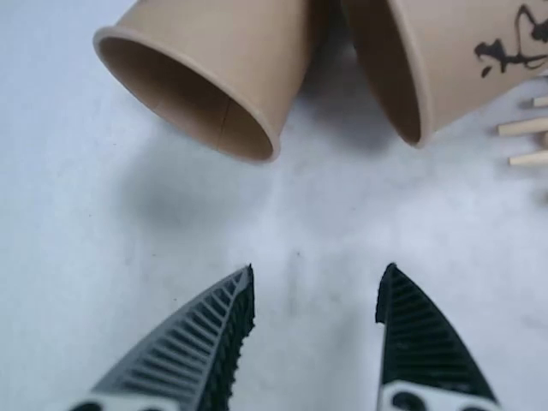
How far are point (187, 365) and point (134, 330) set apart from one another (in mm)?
101

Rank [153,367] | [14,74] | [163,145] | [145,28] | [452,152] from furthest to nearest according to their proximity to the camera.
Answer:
[14,74] → [163,145] → [452,152] → [145,28] → [153,367]

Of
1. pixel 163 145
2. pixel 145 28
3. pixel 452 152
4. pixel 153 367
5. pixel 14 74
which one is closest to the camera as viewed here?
pixel 153 367

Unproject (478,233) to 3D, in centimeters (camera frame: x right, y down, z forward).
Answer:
(7.1, 0.9, 13.6)

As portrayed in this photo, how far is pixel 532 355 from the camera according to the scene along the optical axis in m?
0.123

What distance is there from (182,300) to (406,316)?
0.338ft

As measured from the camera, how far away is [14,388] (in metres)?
0.191

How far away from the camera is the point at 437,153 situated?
0.148 meters

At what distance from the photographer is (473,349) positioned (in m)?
0.129

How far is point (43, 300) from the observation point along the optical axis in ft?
0.647

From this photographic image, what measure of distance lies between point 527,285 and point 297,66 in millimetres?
106

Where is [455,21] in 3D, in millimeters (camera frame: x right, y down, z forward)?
(41, -42, 88)

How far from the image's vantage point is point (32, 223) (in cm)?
21.2

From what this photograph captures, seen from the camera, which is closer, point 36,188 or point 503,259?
point 503,259

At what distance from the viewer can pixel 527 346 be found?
0.124 metres

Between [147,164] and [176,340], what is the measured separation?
0.402 feet

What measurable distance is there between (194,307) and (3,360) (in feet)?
0.521

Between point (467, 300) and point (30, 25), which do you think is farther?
point (30, 25)

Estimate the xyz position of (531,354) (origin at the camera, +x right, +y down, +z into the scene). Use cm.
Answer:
(8.2, 4.7, 12.3)

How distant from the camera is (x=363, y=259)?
148 mm

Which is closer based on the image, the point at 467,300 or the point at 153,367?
the point at 153,367

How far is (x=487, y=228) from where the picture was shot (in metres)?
0.136

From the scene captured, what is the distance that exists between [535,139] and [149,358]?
0.142m
